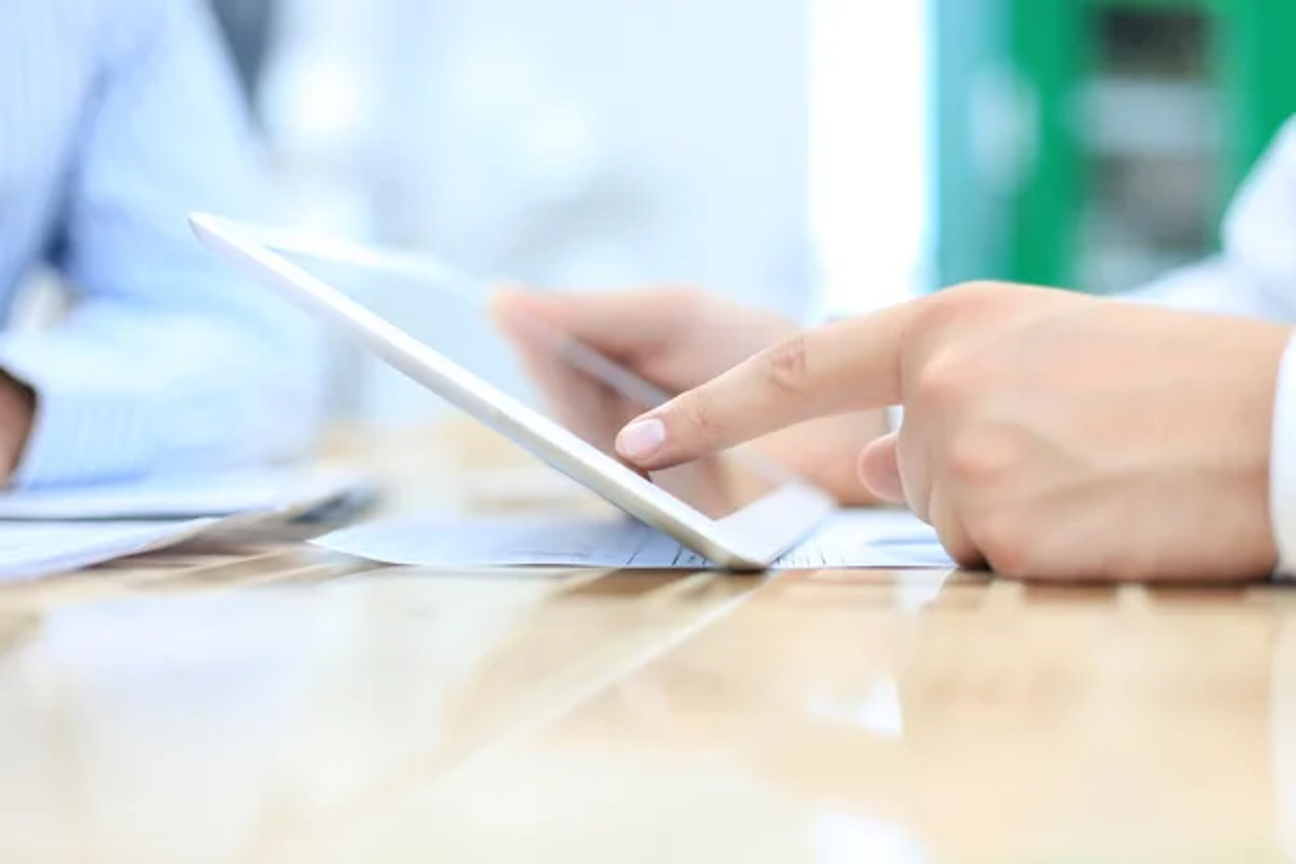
Question: How far does the paper document @ [629, 545] sit from the tablet screen @ [538, 372] (cm)? Digits only.
Answer: 13.0

Question: Length of the straight line joining the surface at [122, 471] and the surface at [1215, 456] (cm)? Digits only.
Answer: 45.8

Question: Please tell me the depth of the paper document @ [629, 545] as seen from the camera. Measure in cm. Digits only.
Answer: 69.3

Question: Would you say the surface at [968, 515] or the surface at [63, 407] is farther from the camera?
Answer: surface at [63, 407]

